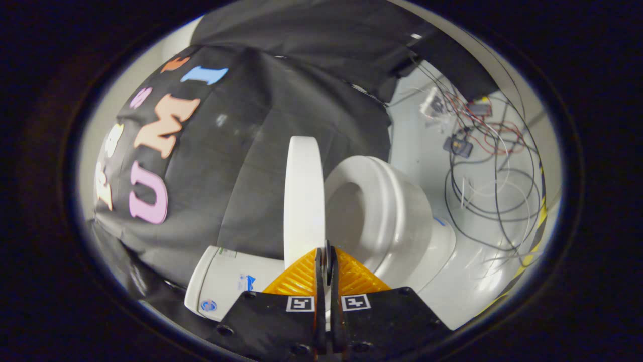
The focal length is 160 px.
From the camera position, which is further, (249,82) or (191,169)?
(249,82)

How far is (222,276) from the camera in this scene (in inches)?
11.97

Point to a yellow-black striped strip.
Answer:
[540,221]

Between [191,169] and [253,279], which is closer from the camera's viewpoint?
[253,279]

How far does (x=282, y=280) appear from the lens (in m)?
0.09

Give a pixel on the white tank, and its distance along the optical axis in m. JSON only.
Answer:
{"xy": [221, 281], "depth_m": 0.282}

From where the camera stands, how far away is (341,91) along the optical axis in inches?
28.28

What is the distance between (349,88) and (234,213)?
0.91 m

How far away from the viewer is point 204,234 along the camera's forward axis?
1.815 ft

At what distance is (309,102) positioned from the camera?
0.73 metres

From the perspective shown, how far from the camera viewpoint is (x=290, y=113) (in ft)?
2.31

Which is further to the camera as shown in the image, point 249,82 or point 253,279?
point 249,82

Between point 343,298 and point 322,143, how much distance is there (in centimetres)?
75.4

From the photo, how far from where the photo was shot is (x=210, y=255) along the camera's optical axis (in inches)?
14.28

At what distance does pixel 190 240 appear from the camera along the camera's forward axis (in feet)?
1.70

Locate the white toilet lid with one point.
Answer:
(303, 201)

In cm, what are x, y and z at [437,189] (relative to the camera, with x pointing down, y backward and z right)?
(0.4, -31.4, 25.8)

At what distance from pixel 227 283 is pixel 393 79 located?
1.17m

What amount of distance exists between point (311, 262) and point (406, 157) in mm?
489

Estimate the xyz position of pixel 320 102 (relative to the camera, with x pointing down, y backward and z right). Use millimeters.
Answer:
(-488, -724, -22)
